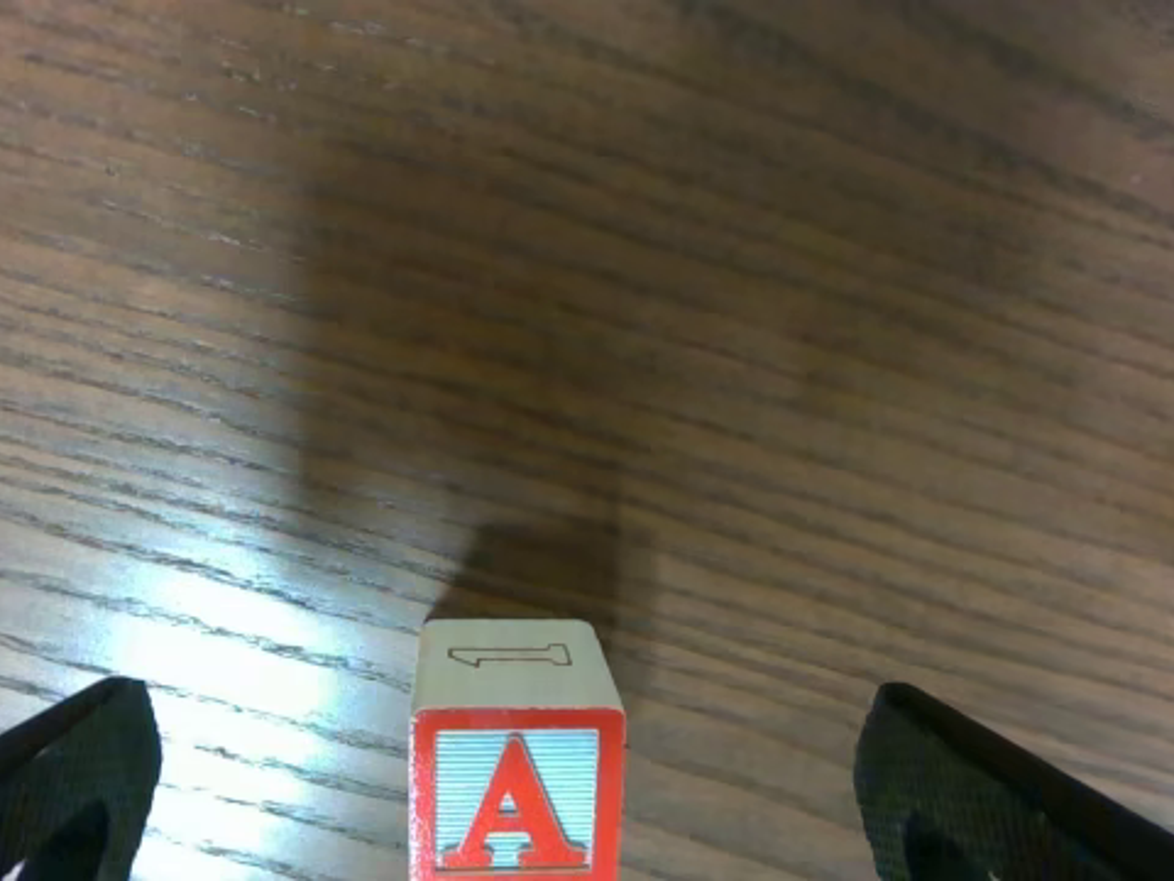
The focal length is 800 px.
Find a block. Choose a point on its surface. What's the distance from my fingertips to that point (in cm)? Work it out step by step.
Where the fingertips would meet: at (491, 722), depth ≈ 9.5 cm
Block: at (519, 710), depth ≈ 10.8 cm
Forward = object depth − fingertip depth = 10.8 − 9.5 = 1.3 cm
Right of the fingertips ≈ 0.4 cm
Down from the fingertips ≈ 0.3 cm
Straight-line distance = √(forward² + right² + down²) = √(1.3² + 0.4² + 0.3²) = 1.4 cm
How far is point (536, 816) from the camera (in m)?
0.111
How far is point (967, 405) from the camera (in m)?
0.137
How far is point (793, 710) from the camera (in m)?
0.145
